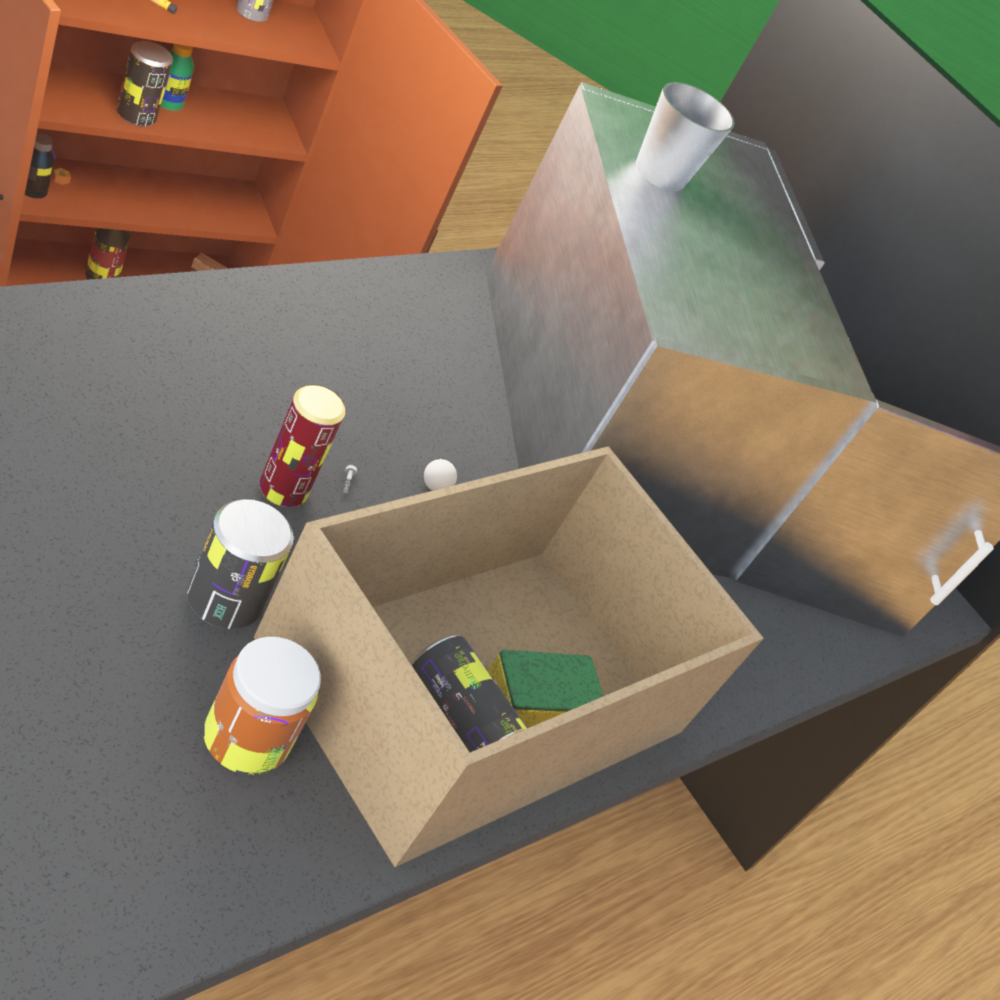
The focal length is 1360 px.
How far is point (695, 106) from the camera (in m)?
1.571
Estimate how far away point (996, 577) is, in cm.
175.6
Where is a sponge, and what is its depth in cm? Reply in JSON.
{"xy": [545, 683], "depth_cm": 134.2}
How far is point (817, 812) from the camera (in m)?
2.344
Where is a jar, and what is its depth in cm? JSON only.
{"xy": [262, 705], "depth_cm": 112.0}
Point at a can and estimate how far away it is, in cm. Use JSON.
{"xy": [301, 446], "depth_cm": 135.5}
